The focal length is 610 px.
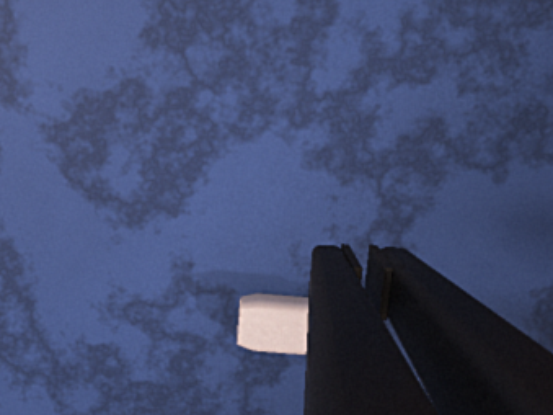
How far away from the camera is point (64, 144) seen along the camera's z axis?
0.212 metres

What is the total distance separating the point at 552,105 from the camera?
22.2 cm

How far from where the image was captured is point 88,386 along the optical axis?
24.1cm

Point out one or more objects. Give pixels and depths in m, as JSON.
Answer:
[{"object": "plug", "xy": [273, 324], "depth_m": 0.225}]

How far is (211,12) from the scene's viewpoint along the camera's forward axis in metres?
0.204

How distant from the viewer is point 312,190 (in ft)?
0.736

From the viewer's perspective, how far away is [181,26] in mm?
204

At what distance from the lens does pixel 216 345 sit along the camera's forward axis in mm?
239

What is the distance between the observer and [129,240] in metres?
0.225
